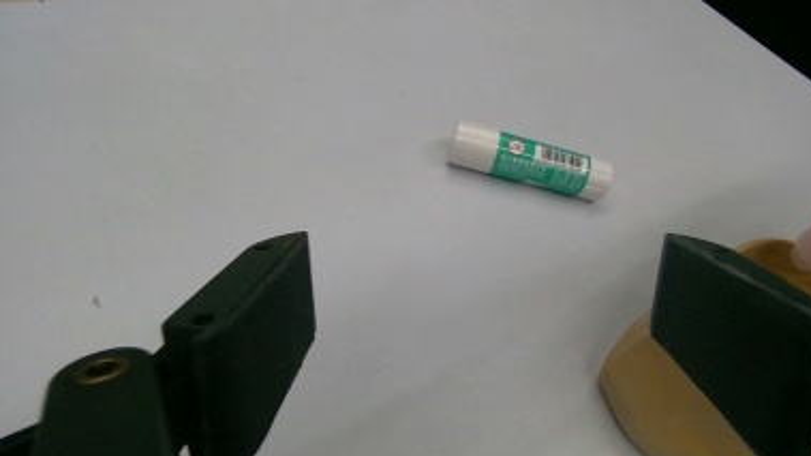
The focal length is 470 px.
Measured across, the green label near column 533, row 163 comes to 2.3 centimeters.
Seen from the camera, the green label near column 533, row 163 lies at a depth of 26.8 centimeters.
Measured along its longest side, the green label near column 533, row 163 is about 5.4 centimeters.
